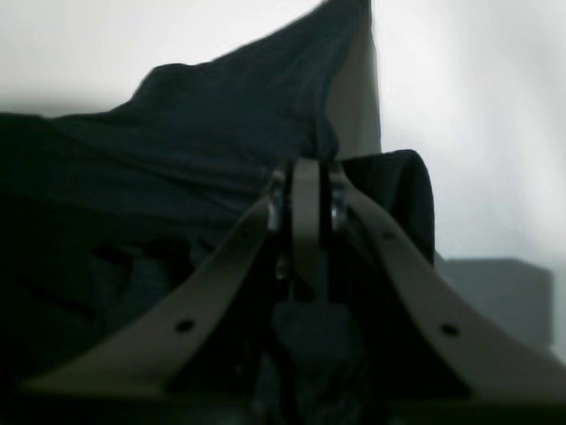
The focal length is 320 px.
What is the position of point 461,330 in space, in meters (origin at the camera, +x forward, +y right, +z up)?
(0.054, 0.031, -0.021)

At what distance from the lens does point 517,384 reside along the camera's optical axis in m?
0.043

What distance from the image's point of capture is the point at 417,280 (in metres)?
0.066

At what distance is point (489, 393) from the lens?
0.139 ft

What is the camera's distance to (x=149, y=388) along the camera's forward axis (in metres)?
0.047

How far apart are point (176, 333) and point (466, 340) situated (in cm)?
5.0

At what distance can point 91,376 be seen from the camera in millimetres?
50

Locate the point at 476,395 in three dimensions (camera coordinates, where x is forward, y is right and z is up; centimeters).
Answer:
(4.2, 2.7, -2.5)

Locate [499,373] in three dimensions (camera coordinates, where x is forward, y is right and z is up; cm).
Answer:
(4.5, 3.2, -2.4)

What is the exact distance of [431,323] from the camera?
2.19 inches

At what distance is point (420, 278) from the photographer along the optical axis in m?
0.067

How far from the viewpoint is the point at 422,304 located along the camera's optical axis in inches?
2.37

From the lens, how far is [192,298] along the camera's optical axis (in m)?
0.067
